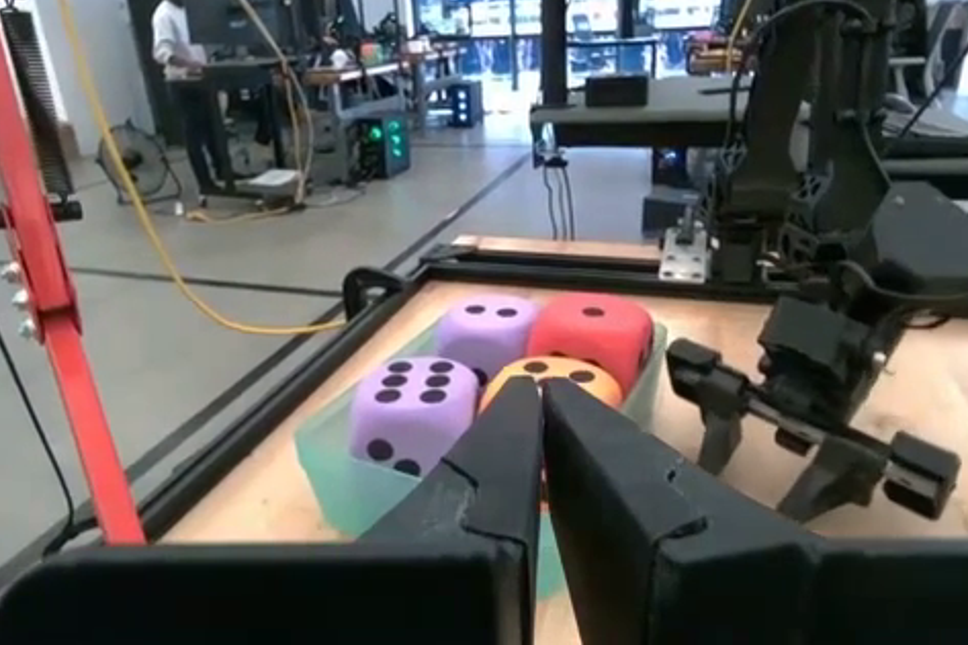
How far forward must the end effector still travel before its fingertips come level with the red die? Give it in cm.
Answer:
~31.7 centimeters
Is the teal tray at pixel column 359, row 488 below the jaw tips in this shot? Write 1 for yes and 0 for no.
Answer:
1
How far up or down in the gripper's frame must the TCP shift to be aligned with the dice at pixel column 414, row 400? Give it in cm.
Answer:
Down by 15.3 centimeters
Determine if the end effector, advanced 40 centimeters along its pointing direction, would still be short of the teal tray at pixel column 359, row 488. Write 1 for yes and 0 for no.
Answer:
0
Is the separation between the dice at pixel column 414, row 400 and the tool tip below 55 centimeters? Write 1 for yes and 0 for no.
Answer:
1
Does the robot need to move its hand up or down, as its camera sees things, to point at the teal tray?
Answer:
Down
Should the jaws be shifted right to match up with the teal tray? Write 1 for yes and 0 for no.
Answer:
0
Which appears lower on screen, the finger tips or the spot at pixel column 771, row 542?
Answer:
The spot at pixel column 771, row 542
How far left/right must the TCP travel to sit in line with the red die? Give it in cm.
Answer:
Right by 6.6 centimeters
